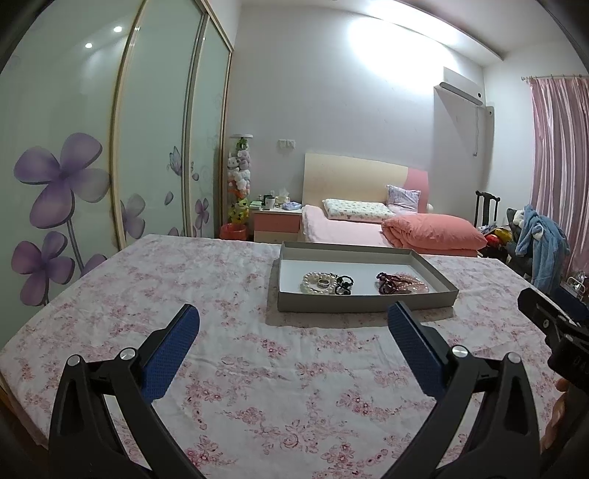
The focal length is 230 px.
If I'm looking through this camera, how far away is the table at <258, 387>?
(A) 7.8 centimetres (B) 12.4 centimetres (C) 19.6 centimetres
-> (C)
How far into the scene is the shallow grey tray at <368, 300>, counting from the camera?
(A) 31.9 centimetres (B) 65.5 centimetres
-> (A)
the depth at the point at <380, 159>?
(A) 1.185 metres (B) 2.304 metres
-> (B)
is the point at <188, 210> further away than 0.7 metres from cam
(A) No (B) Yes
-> (B)
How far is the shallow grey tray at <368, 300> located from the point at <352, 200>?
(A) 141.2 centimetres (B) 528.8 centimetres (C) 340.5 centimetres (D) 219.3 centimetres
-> (D)
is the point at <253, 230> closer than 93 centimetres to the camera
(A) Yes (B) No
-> (B)
